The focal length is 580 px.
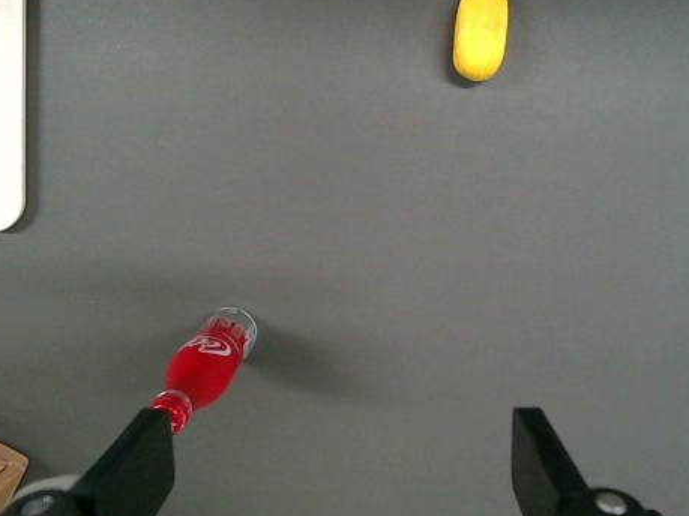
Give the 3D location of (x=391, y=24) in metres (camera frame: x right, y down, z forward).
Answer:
(0.044, -0.222, 0.535)

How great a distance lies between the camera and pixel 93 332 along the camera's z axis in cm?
61.8

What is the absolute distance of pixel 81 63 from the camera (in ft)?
1.83

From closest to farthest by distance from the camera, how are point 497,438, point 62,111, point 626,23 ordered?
point 626,23, point 62,111, point 497,438

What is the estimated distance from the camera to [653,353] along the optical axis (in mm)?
594

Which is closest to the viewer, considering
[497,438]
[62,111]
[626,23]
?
[626,23]

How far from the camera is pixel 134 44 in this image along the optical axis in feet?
1.81

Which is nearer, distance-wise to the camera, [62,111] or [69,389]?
[62,111]

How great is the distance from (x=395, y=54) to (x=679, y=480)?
54.6cm

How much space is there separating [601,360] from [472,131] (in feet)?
0.91

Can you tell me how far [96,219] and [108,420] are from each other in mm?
218

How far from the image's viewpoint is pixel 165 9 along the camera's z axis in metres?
0.54

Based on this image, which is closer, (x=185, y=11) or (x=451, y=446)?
(x=185, y=11)

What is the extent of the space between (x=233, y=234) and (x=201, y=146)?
0.09 m

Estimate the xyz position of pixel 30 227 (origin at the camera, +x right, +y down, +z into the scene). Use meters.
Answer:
(-0.317, -0.032, 0.596)

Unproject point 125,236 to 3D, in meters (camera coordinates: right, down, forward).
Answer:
(-0.221, -0.023, 0.594)

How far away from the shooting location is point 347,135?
56.0 cm

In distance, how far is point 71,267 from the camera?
604mm

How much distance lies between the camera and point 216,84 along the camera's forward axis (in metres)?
0.56

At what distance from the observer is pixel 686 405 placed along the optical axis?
0.60 meters

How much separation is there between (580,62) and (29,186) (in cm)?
55.7

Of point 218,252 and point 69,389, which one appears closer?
point 218,252

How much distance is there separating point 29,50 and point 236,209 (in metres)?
0.25
